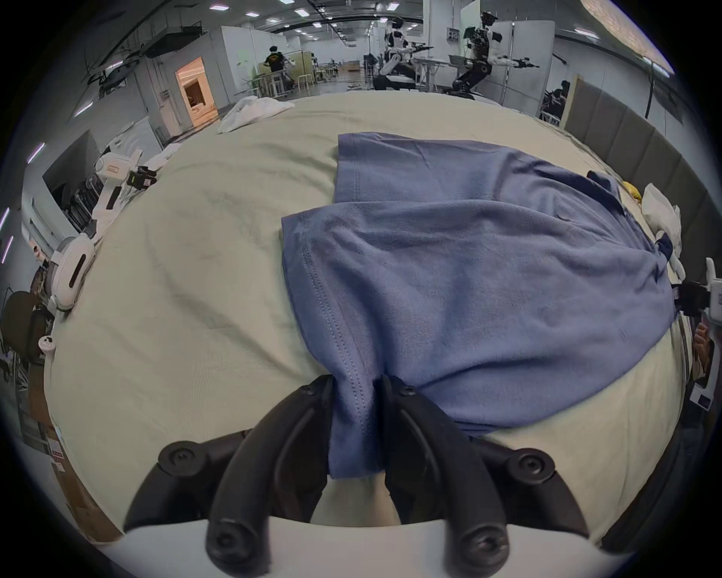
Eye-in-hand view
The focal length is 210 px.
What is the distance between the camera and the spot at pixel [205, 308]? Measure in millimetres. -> 130 millimetres.
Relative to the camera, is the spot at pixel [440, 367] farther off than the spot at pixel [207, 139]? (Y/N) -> N.
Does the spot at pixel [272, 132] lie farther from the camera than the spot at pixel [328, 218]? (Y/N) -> Y.
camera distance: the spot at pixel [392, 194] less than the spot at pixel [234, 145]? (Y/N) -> Y.
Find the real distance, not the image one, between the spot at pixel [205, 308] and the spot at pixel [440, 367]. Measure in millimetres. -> 171 millimetres.
